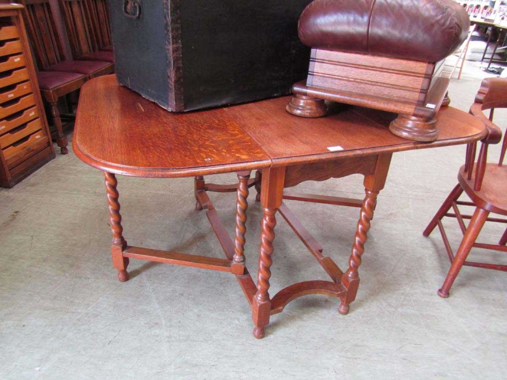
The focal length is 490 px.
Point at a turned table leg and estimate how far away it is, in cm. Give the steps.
Position in the image: (266, 247)
Edge pixels: (258, 337), (276, 167)
Span in pixels = √((276 − 258)² + (337 − 167)²) = 171 px
Physical span ≈ 58.2 cm
Distance from the camera = focal length × physical span / span in pixels = 490 × 58.2 / 171 = 166.8 cm
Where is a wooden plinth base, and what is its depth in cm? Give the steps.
Position in the image: (407, 111)
Edge pixels: (292, 99), (447, 105)
Span in pixels = √((447 − 292)² + (105 − 99)²) = 155 px
Physical span ≈ 45.8 cm
Distance from the camera = focal length × physical span / span in pixels = 490 × 45.8 / 155 = 144.8 cm
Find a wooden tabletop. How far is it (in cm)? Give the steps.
Position in the image: (234, 133)
Edge pixels: (76, 133), (483, 136)
Span in pixels = √((483 − 76)² + (136 − 133)²) = 407 px
Physical span ≈ 119.2 cm
Distance from the camera = focal length × physical span / span in pixels = 490 × 119.2 / 407 = 143.5 cm
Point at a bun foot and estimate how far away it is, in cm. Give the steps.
Position in the image: (414, 128)
Edge pixels: (389, 124), (437, 132)
Span in pixels = √((437 − 389)² + (132 − 124)²) = 49 px
Physical span ≈ 13.9 cm
Distance from the camera = focal length × physical span / span in pixels = 490 × 13.9 / 49 = 139.0 cm
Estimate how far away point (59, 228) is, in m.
2.439
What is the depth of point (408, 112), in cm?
139.8
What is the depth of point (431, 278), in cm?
223.9
